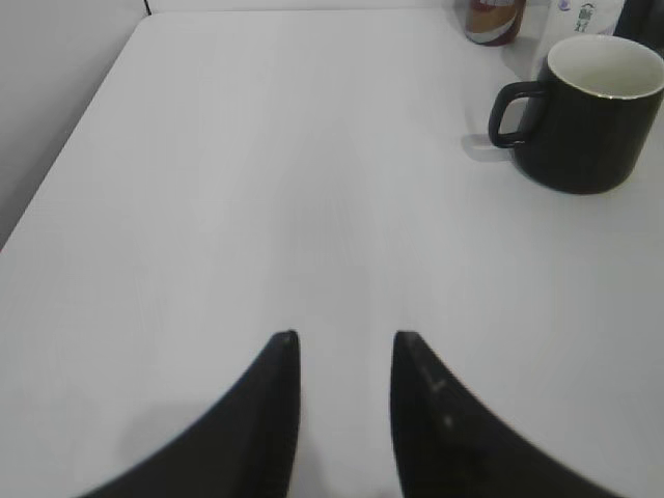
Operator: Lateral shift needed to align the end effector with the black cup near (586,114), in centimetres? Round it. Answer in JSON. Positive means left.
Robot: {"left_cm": -16}
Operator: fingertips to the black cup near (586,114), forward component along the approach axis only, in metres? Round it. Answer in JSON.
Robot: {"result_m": 0.24}
